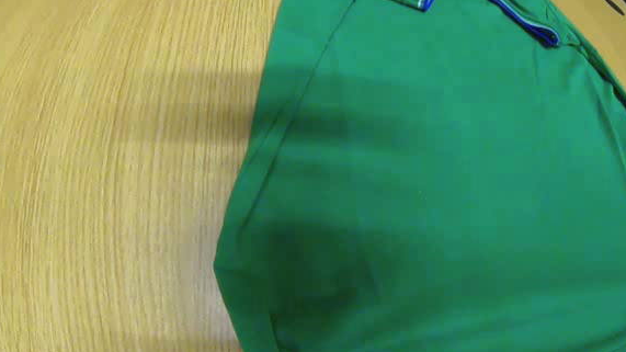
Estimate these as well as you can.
Prompt: Would the green polo shirt near (x=446, y=191) be more than 35 centimeters from the camera in this shot? Yes or no?
Response: No

Prompt: Give the depth of pixel (x=343, y=227) relative to the camera. A rough figure will do.
Response: I'd estimate 17 centimeters.

Prompt: is pixel (x=337, y=213) behind pixel (x=504, y=66) depth-wise
Yes or no?
Response: No

